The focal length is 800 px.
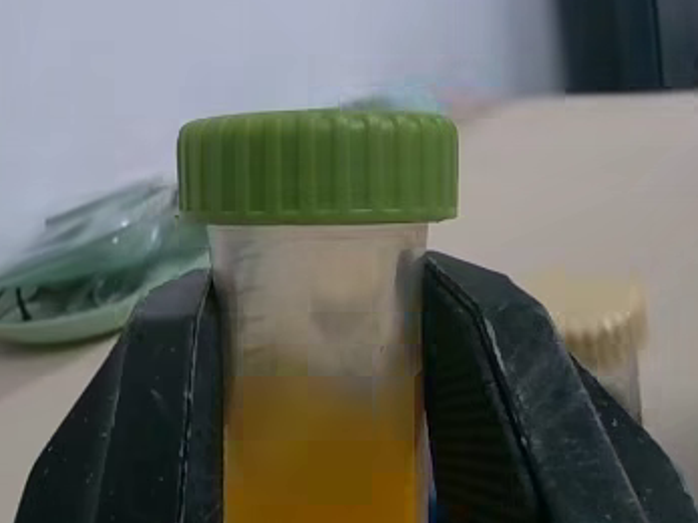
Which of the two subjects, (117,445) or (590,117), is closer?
(117,445)

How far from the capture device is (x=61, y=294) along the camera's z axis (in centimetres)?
55.6

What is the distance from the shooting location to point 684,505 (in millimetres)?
65

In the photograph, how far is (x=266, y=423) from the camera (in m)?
0.090

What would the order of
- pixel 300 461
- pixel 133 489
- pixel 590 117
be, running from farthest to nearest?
1. pixel 590 117
2. pixel 300 461
3. pixel 133 489

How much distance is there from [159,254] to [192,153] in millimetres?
529

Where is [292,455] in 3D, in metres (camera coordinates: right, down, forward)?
(-0.006, 0.022, 0.090)

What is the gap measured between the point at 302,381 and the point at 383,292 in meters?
0.013

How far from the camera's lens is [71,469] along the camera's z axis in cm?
6.3

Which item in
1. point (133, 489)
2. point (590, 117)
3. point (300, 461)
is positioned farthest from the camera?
point (590, 117)

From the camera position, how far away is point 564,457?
0.065 m

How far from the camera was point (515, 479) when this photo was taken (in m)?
0.065

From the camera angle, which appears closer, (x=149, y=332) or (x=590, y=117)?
(x=149, y=332)

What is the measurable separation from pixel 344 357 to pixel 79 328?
0.471 meters

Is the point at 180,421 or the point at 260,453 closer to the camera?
the point at 180,421

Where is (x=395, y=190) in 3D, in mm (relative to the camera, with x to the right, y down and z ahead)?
(5, -7, 81)

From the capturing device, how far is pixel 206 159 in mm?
82

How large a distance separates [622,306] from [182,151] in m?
0.143

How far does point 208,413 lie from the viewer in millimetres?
78

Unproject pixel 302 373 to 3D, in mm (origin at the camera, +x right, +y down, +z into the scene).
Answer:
(-5, 12, 88)

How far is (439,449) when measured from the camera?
88 mm

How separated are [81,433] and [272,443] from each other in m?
0.028
